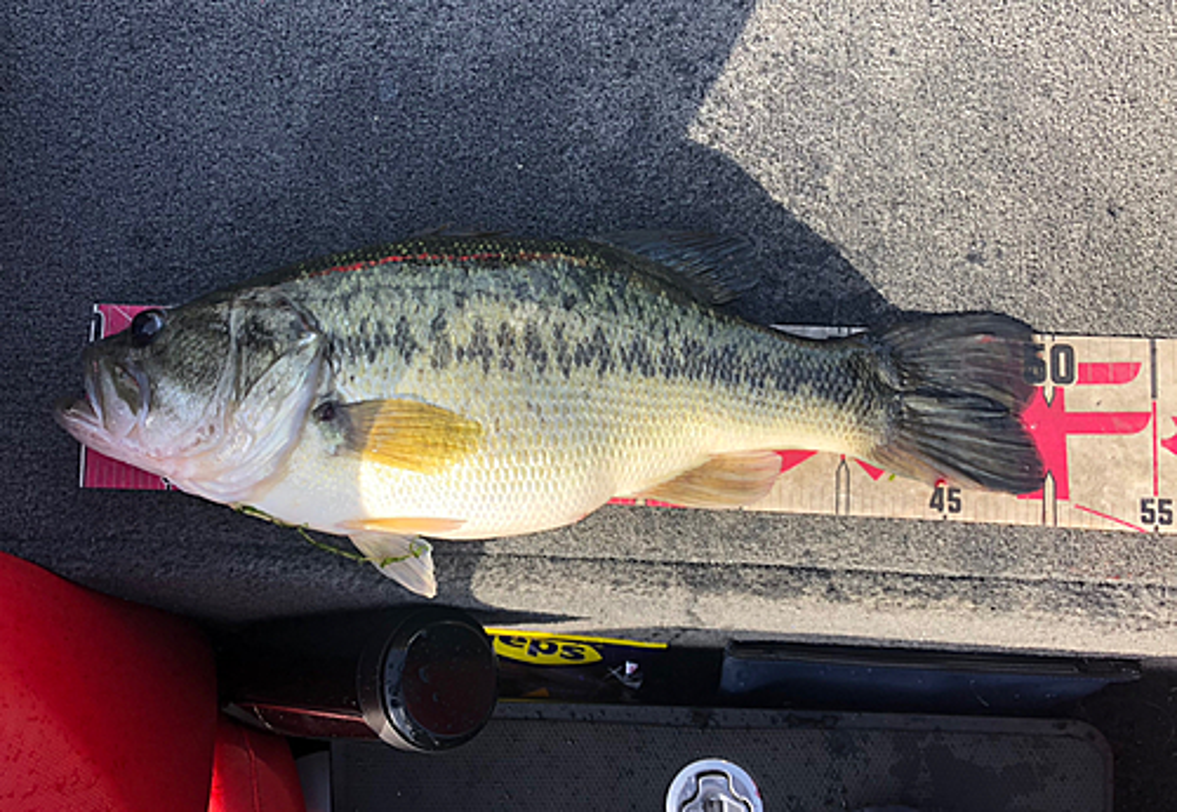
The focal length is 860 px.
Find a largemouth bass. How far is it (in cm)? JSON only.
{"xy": [530, 389], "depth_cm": 42.9}
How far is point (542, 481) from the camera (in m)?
0.432
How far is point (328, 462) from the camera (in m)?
0.422
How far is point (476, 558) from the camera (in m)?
0.520
